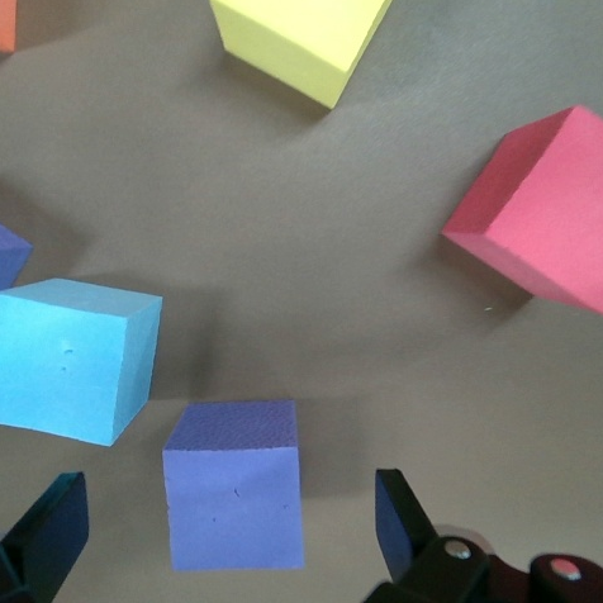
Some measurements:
<question>the purple block at 231,464, width</question>
<answer>0.057 meters</answer>
<question>dist the light blue block at 71,343 to the yellow block at 307,39?</question>
<answer>0.154 meters</answer>
